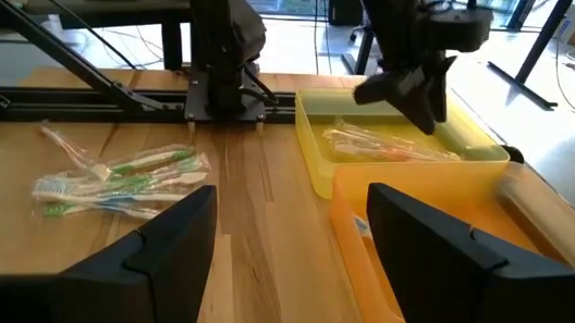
Question: How far off is the yellow tray at (411, 109) from the hand's fingertips?
(A) 0.079 m
(B) 0.324 m
(C) 0.160 m
Answer: B

